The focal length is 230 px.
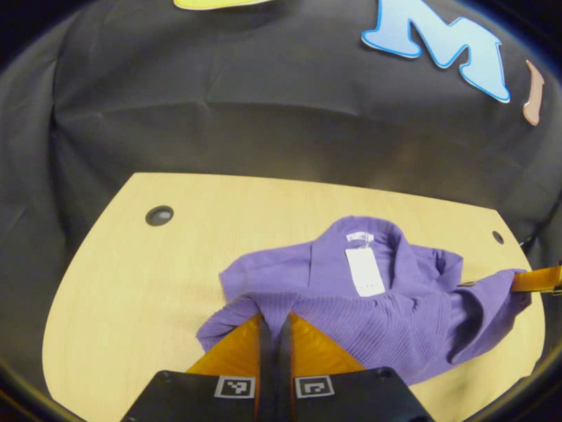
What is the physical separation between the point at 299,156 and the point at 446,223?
0.404 meters

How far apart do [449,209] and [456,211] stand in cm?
3.5

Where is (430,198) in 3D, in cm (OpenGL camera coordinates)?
(41.4, 4.4, -50.8)

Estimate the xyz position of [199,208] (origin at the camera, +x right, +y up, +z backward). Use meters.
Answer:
(-0.153, 0.005, -0.394)

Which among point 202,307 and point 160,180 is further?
point 160,180

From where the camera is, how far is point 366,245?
339mm

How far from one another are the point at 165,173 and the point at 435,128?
2.119 ft

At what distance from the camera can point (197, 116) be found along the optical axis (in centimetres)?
41.4

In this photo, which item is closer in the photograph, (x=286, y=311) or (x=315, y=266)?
(x=286, y=311)

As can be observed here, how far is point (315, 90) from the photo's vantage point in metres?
0.361

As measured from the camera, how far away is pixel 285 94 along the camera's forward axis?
0.374 meters

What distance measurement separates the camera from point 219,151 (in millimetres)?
473

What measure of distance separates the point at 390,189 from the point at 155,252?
53.4 cm

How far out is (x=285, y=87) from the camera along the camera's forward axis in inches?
14.30

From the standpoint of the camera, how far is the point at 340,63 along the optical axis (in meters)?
0.314

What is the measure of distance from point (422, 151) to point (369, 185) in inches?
6.62

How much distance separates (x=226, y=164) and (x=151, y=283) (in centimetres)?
34.3

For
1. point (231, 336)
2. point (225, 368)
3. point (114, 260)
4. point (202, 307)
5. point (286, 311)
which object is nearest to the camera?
point (225, 368)

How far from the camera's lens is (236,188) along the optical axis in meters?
0.456

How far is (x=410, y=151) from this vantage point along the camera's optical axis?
0.426 metres

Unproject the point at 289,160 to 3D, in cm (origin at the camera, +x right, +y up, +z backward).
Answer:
(1.9, 12.8, -47.6)

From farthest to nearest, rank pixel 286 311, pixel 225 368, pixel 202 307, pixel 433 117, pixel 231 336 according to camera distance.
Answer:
pixel 433 117 → pixel 202 307 → pixel 286 311 → pixel 231 336 → pixel 225 368

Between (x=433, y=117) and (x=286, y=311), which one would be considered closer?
(x=286, y=311)
